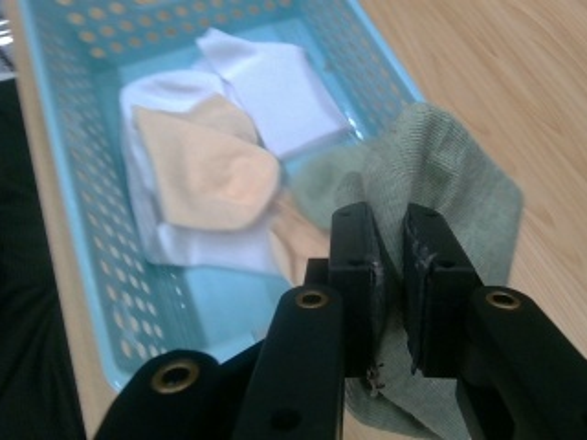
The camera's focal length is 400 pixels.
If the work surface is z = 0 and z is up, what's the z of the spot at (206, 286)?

0.0 cm.

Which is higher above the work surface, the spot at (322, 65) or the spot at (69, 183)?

The spot at (69, 183).

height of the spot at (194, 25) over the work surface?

2.0 cm.

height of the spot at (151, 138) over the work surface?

3.2 cm.

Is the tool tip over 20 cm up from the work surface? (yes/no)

No.

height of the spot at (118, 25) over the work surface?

3.8 cm.

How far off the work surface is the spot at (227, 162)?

1.9 cm.

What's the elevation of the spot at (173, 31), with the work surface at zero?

2.0 cm.

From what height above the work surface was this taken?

27.6 cm.

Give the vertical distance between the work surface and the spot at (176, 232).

1.8 cm.

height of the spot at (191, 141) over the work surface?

2.7 cm.

